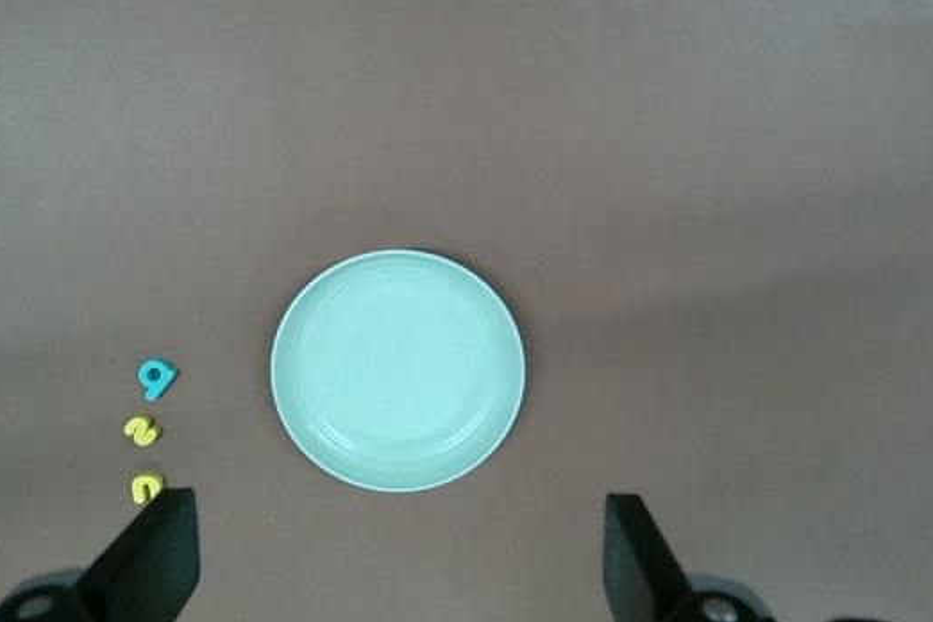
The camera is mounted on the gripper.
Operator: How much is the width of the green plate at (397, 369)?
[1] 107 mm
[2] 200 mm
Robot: [2] 200 mm
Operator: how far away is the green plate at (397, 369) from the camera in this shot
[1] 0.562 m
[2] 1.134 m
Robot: [1] 0.562 m
